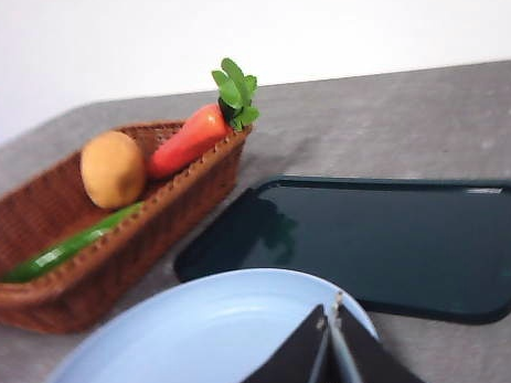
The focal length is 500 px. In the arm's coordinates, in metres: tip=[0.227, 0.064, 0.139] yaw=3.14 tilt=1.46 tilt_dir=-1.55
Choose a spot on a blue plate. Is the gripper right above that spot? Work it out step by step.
Blue plate: pixel (200, 355)
Spot straight below the gripper: below the picture
Gap right in the picture ≈ -0.108 m
Gap up in the picture ≈ 0.147 m
Picture right, in the arm's axes = (cos(yaw), sin(yaw)) = (cos(3.14), sin(3.14)) = (-1.000, 0.002)
Picture up, in the arm's axes = (-sin(yaw), cos(yaw)) = (-0.002, -1.000)
Move = gap right * picture right + gap up * picture up = -0.108 * (-1.000, 0.002) + 0.147 * (-0.002, -1.000) = (0.108, -0.147) m
New position = tip + move = (0.227, 0.064) + (0.108, -0.147) = (0.335, -0.083) m
Distance to move = sqrt(0.108^2 + (-0.147)^2) = 0.182 m
Lined up (within 0.02 m)? 0.182 >= 0.02, so no
